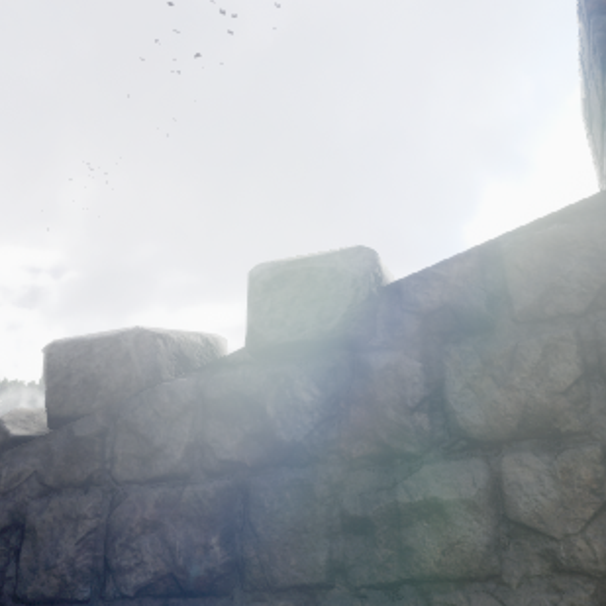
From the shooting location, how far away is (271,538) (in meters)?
2.84

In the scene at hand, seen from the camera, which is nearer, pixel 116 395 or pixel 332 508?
pixel 332 508

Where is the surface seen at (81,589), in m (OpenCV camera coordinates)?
(-0.94, 1.24, 3.13)

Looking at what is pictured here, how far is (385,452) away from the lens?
2.73m

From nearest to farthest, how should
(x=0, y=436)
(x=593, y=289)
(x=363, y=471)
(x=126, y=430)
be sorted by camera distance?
(x=593, y=289)
(x=363, y=471)
(x=126, y=430)
(x=0, y=436)

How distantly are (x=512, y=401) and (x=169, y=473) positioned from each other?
63.1 inches

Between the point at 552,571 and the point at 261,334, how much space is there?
1.58m

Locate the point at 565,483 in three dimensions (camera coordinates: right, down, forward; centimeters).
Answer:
(102, 69, 241)

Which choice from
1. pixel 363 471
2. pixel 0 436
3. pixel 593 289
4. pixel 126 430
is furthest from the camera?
pixel 0 436

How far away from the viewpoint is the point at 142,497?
3.15 m

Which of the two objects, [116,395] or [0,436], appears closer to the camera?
[116,395]

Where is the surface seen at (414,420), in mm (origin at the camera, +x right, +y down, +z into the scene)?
(492, 492, 2717)

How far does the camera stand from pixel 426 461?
8.70 ft

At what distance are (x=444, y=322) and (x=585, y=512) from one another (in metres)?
0.93

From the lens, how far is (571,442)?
2435 mm

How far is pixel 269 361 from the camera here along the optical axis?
3081 millimetres

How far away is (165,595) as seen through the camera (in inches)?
117

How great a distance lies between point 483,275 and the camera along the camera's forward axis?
2.77 m

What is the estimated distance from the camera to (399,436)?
2727mm

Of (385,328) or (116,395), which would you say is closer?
(385,328)

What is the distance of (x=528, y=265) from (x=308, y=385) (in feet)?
3.72

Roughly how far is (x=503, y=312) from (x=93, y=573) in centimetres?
216

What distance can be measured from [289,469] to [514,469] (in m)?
0.97
